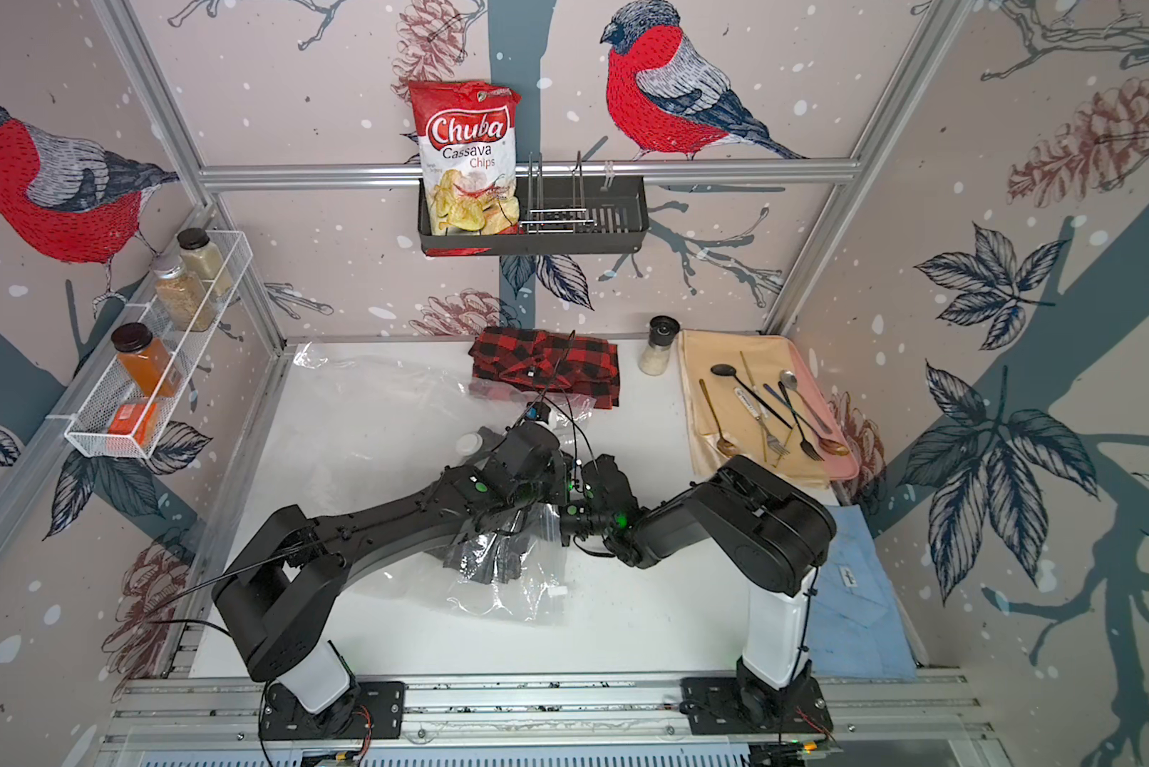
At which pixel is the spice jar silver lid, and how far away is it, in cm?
(185, 297), 76.9 cm
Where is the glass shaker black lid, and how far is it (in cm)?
(657, 356), 113.7 cm
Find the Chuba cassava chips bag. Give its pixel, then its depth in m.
(470, 155), 0.827 m
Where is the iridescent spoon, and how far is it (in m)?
(829, 445), 1.019 m
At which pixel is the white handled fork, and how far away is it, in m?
(747, 402), 1.094 m
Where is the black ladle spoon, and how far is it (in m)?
(723, 370), 1.163 m
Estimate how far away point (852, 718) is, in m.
0.745
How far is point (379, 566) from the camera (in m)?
0.514
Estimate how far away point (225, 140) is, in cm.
92.4
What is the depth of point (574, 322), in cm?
126.5
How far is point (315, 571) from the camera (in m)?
0.437
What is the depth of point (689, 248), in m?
1.142
